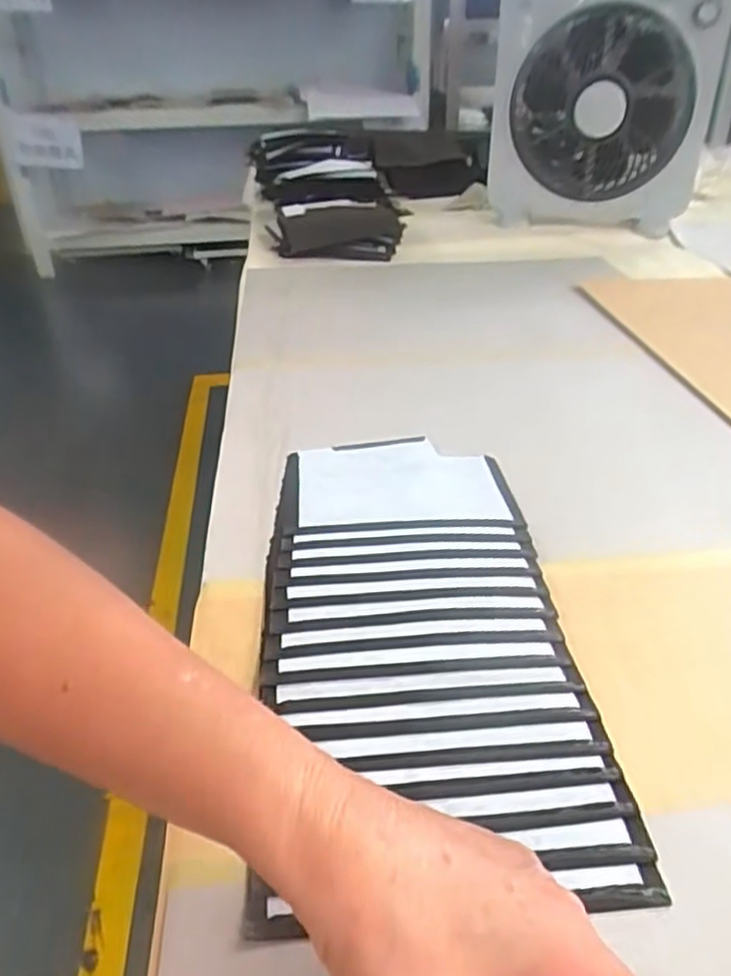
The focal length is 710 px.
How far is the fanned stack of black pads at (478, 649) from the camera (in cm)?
43.8
